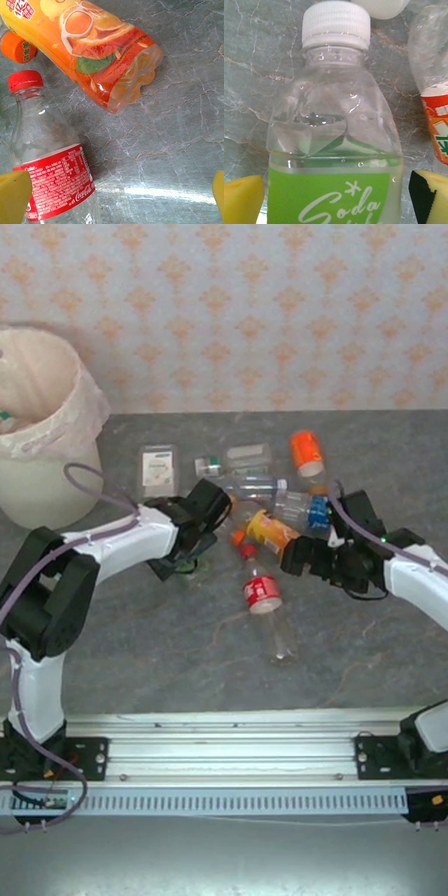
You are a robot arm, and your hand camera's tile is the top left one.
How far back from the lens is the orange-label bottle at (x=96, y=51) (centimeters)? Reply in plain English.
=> Seen from the camera, the orange-label bottle at (x=96, y=51) lies at a depth of 11.4 centimeters.
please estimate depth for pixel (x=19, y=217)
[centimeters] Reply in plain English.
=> The estimated depth of pixel (x=19, y=217) from the camera is 8.7 centimeters.
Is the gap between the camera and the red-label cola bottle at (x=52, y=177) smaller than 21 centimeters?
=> Yes
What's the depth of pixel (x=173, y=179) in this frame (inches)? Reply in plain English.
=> Looking through the camera, pixel (x=173, y=179) is about 6.3 inches away.
